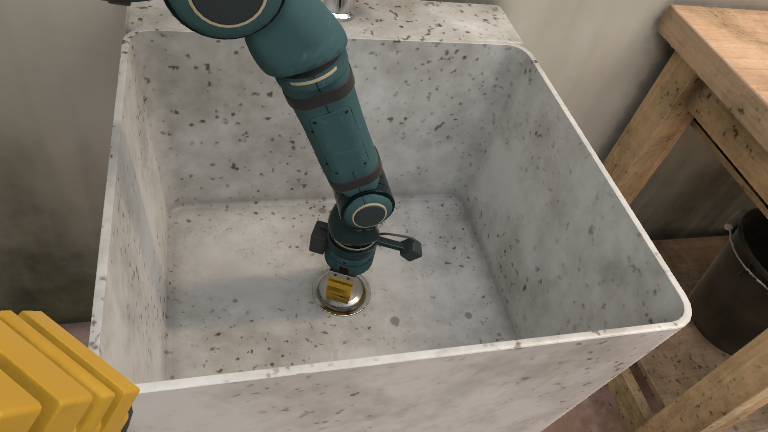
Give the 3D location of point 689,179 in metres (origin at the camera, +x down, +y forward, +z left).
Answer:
(-0.091, 1.462, -0.766)

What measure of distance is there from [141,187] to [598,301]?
574 millimetres

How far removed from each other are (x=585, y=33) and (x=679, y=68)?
186mm

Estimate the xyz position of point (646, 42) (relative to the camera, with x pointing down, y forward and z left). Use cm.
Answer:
(-32.2, 108.4, -48.8)

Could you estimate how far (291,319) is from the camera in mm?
849

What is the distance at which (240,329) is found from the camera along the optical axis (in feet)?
2.702

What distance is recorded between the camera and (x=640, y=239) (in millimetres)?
650

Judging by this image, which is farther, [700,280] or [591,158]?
[700,280]

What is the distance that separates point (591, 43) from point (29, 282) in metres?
1.217

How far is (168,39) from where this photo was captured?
29.27 inches

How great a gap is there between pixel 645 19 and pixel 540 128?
394 mm

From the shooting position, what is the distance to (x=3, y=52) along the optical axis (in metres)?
0.834

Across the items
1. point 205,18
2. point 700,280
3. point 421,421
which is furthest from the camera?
point 700,280

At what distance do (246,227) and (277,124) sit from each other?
0.181 metres

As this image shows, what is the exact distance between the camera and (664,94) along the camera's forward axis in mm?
1091

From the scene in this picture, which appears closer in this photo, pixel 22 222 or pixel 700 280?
pixel 22 222

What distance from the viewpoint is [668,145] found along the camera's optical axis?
1161mm

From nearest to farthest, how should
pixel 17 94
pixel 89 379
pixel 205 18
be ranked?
pixel 89 379 < pixel 205 18 < pixel 17 94

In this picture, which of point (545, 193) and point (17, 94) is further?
point (17, 94)

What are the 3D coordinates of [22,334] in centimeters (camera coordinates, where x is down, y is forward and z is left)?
(2.5, 12.5, 7.7)

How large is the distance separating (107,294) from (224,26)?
0.795 ft

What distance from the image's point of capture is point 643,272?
64.6 centimetres

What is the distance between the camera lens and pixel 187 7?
44.3cm
